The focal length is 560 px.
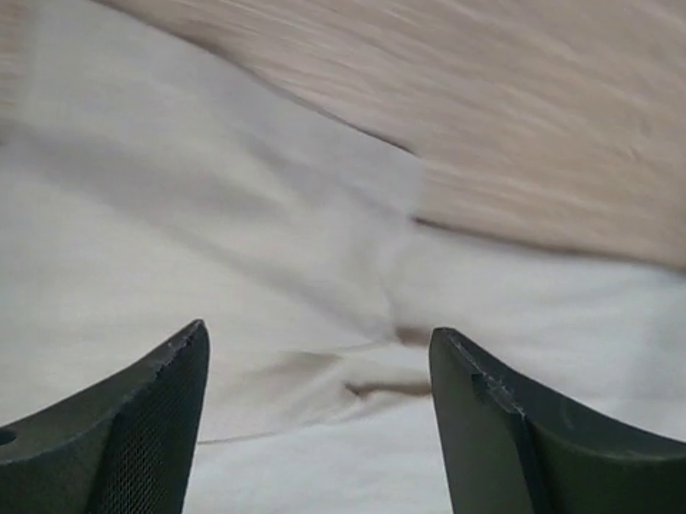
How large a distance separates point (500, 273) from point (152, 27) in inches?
9.05

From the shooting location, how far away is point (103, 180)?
235 mm

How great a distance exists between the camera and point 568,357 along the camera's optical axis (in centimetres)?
39.3

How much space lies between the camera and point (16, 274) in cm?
23.7

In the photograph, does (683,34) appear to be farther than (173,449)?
Yes

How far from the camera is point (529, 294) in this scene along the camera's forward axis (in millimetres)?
354

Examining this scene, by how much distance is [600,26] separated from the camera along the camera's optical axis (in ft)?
0.957

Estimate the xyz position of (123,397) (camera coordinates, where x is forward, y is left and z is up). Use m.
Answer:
(0.092, 0.036, -0.023)

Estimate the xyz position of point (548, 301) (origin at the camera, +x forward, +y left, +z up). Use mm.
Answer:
(362, -132, -29)

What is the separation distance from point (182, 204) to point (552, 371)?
0.282 meters

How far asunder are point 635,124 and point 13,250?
0.331m

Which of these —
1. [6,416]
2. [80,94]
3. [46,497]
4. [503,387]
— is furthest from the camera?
[6,416]

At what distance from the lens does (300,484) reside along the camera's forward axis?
355mm

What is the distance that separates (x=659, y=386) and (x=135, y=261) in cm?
41.4

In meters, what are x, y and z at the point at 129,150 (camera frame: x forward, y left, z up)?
(0.234, 0.090, 0.045)

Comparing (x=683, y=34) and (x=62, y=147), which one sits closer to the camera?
(x=62, y=147)

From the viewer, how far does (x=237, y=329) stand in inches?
11.37

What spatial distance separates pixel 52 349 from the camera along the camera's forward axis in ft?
0.846

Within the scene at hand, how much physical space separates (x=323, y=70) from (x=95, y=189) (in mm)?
112

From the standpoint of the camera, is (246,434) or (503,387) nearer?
(503,387)

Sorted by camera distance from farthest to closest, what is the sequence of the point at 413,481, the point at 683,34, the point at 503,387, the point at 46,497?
the point at 413,481, the point at 683,34, the point at 503,387, the point at 46,497

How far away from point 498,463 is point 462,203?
0.228 meters

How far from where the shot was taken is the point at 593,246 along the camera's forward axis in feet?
1.169
